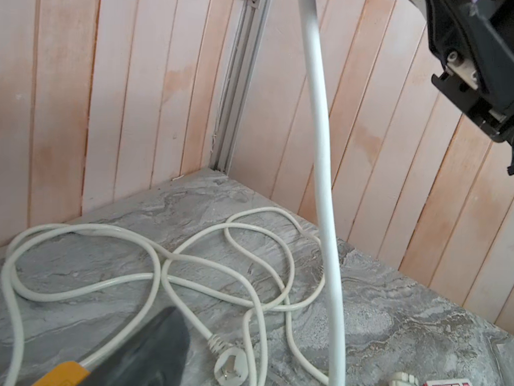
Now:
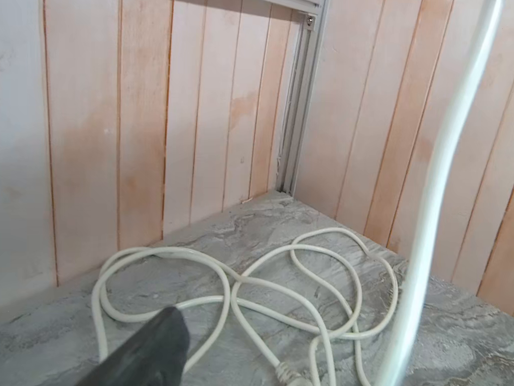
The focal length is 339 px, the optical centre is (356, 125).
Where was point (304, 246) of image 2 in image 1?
[238, 224]
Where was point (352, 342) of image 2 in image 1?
[283, 314]
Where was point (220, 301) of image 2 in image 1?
[150, 279]
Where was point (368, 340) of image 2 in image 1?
[299, 312]
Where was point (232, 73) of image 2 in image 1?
[168, 45]
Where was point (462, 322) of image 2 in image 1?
[384, 293]
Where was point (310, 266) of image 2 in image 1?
[244, 244]
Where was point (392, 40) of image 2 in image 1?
[337, 28]
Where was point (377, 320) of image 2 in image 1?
[308, 293]
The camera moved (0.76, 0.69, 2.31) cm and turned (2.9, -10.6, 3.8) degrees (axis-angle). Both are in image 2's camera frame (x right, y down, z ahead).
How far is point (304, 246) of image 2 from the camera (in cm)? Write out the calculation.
In image 1: (238, 224)
Lens distortion: small, but non-square pixels can throw off triangulation
Depth ≈ 55.2 cm
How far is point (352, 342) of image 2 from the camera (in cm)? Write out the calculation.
In image 1: (283, 314)
Lens distortion: small, but non-square pixels can throw off triangulation
Depth ≈ 42.2 cm
